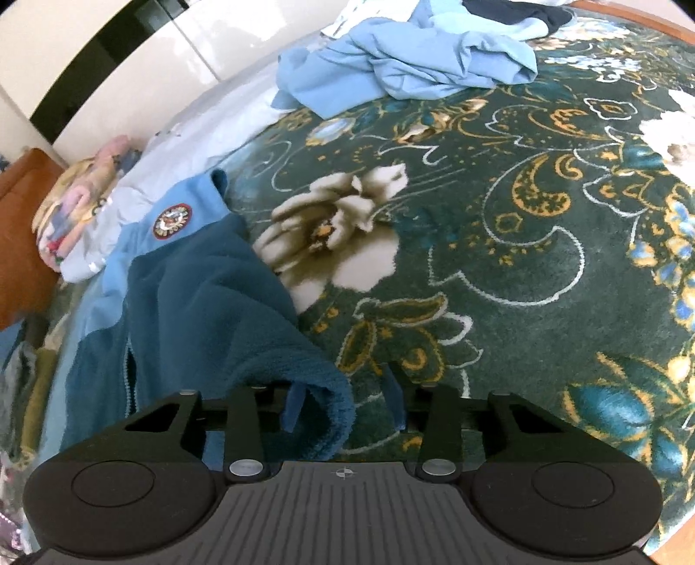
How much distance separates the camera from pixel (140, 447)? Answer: 5.5 cm.
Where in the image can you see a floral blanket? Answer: (500, 260)
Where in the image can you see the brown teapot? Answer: Not in the image.
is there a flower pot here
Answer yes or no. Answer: No.
